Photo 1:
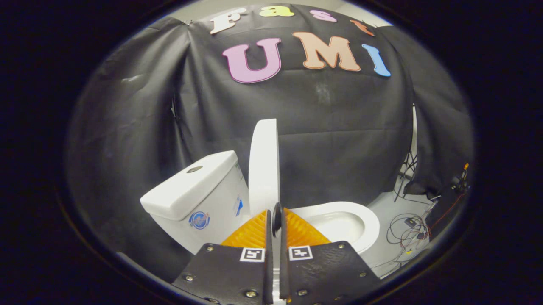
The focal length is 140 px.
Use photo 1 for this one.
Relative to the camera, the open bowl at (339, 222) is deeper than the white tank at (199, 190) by 23.0 cm.
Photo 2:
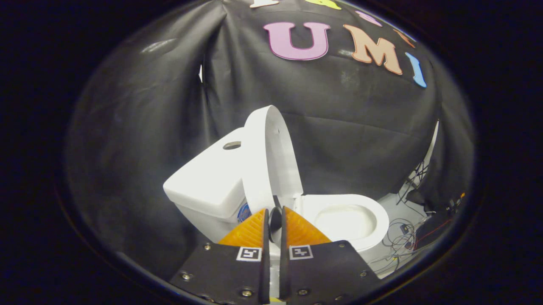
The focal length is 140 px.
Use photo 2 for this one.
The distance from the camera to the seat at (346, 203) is 51.0 cm.
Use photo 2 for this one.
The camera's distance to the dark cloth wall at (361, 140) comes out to 63.0 cm.
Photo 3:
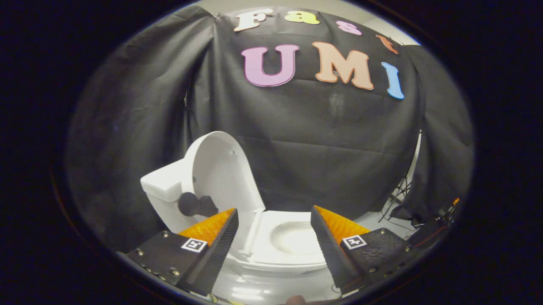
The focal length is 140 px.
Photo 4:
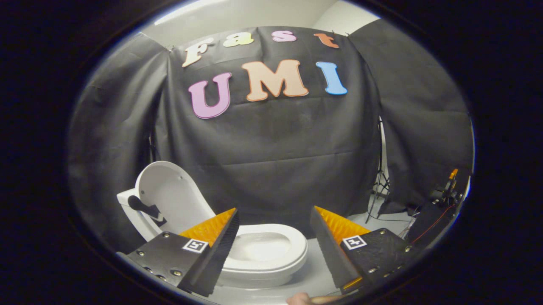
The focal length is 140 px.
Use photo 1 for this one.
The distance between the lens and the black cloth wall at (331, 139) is 68.5 cm.
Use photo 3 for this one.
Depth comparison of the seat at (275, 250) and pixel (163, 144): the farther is pixel (163, 144).
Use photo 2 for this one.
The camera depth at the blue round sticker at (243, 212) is 20.5 cm.
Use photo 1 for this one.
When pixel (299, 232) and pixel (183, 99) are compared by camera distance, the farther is pixel (183, 99).
